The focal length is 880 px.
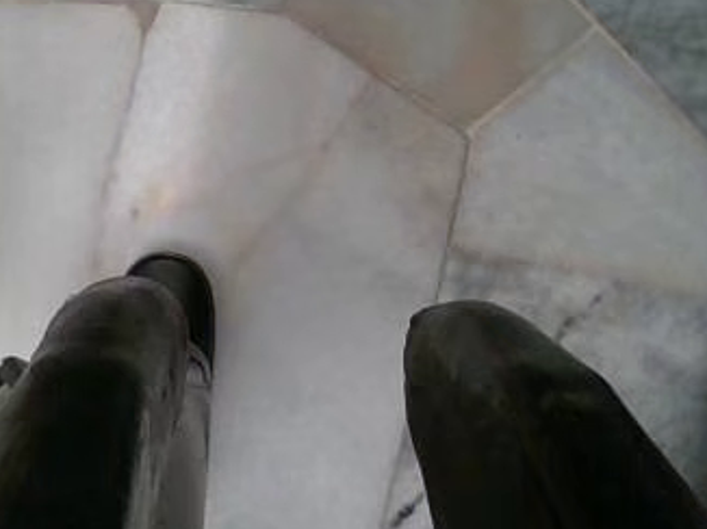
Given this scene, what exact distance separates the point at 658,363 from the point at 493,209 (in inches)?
6.89

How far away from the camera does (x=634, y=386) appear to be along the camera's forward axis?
0.693 m

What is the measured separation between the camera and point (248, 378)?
2.100 ft

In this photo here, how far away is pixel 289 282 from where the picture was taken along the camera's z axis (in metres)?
0.636

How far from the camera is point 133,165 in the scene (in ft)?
1.994

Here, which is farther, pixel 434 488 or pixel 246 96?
pixel 246 96

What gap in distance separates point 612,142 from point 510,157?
7.6cm

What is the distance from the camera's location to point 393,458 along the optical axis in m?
0.662

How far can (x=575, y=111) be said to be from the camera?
0.656 meters

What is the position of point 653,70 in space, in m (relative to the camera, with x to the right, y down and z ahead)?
(0.213, -0.140, 0.661)

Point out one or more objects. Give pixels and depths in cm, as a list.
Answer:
- floor (263, 42): 61.3 cm

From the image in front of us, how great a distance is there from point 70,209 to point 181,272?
0.093 meters

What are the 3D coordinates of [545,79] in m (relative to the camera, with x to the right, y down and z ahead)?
(0.135, -0.133, 0.649)

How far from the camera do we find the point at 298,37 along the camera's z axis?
617 millimetres

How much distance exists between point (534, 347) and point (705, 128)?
2.105 feet

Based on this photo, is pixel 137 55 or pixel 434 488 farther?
pixel 137 55

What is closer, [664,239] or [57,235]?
[57,235]

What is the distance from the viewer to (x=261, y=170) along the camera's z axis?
623 millimetres
